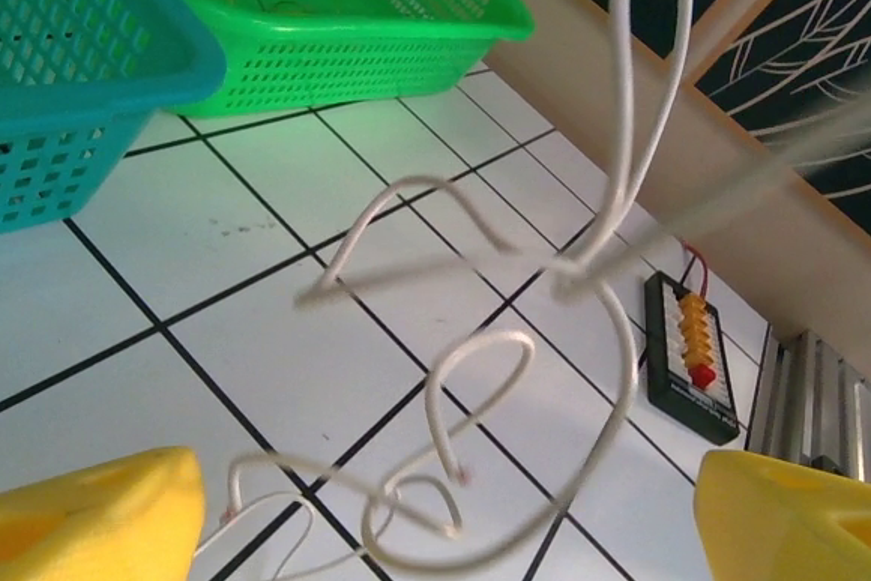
<question>Suppose another picture is butted against this photo's right edge. Is the small connector board seen at (687, 368) nearer that shared border than the opposite edge?</question>
<answer>Yes.</answer>
<question>Is a rightward sweep from the image centre the one that risks meeting the teal basket seen at (78, 42)?</question>
<answer>No.</answer>
